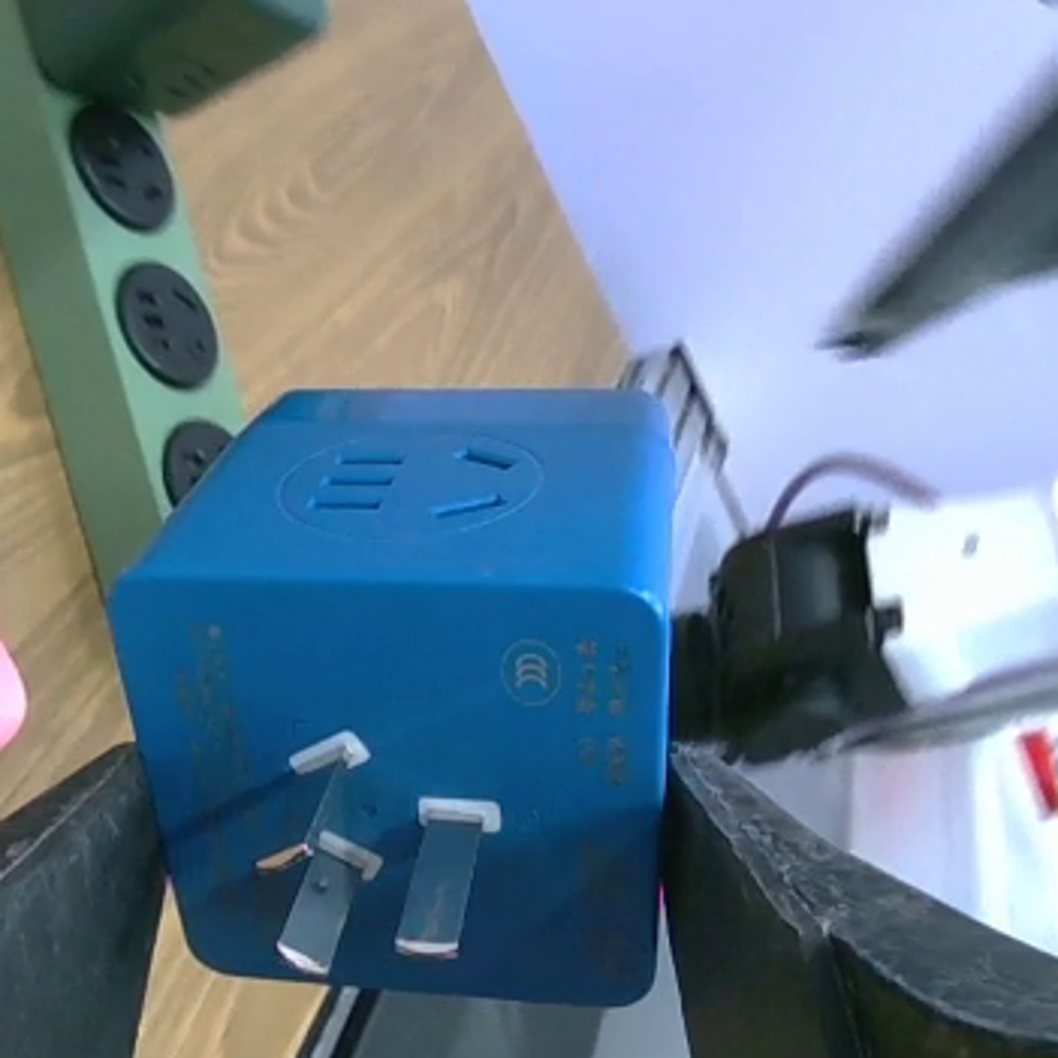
[request] Is it accurate to tell a viewer of this photo that the plug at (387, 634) sits on the left side of the teal power strip?
1. yes
2. no
[reply] 2. no
[request] Turning the picture a quarter turn counterclockwise, is the teal power strip then below or above the plug?
1. below
2. above
[reply] 1. below
[request] If the teal power strip were put where the plug is and the plug where the teal power strip is, would the plug be moving toward the camera?
1. yes
2. no
[reply] 2. no
